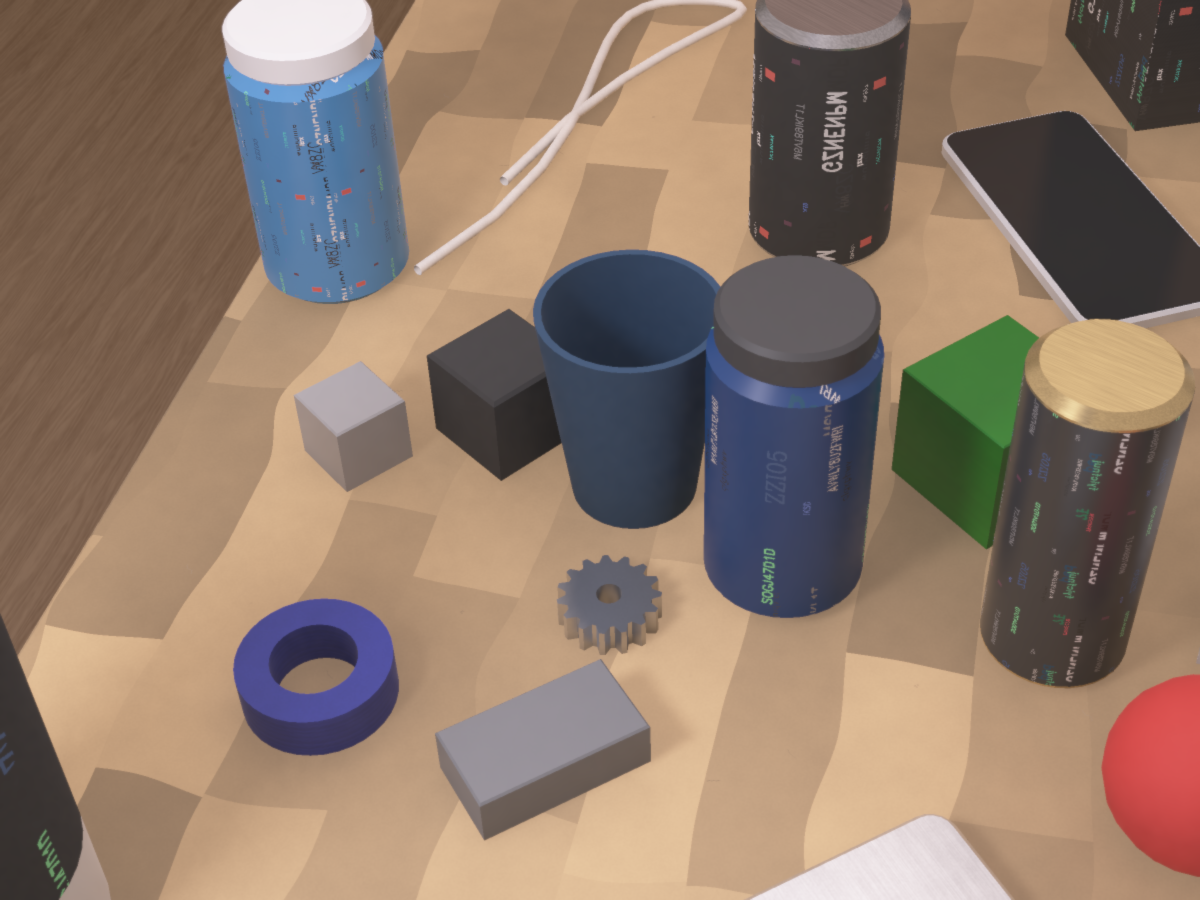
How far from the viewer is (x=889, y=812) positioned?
23.92 inches

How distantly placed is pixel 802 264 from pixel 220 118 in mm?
1666

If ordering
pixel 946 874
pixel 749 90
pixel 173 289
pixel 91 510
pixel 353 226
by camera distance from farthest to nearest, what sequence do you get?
pixel 173 289 → pixel 91 510 → pixel 749 90 → pixel 353 226 → pixel 946 874

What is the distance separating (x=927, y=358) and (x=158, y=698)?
0.317 m

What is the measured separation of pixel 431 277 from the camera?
828mm

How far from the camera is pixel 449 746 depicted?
607mm

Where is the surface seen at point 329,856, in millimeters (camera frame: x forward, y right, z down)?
(602, -91, 137)

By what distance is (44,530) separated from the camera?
5.460 feet

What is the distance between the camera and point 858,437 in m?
0.612

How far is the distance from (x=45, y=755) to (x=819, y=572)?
0.904ft

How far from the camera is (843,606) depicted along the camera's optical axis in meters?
0.675

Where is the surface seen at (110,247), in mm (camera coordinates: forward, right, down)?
(1978, -541, -224)

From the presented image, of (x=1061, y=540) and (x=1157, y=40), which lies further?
(x=1157, y=40)

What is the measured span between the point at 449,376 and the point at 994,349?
21.5 centimetres

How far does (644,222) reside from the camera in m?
0.853

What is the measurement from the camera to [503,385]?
0.706 meters

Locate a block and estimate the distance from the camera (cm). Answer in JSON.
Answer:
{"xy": [543, 748], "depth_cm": 60.5}

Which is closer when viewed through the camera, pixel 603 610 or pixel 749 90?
pixel 603 610
